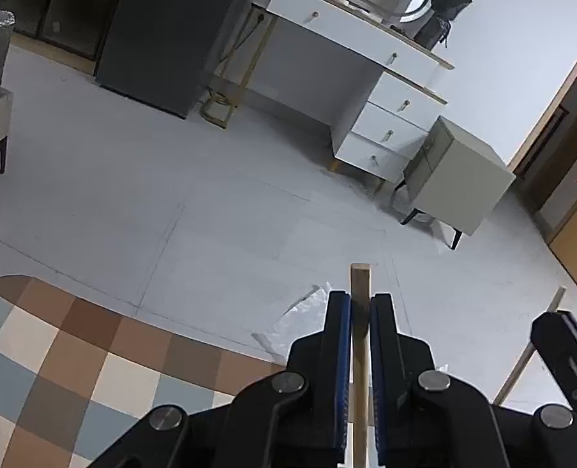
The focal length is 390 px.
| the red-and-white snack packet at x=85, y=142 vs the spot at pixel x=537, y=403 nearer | Not found. |
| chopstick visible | Yes. |
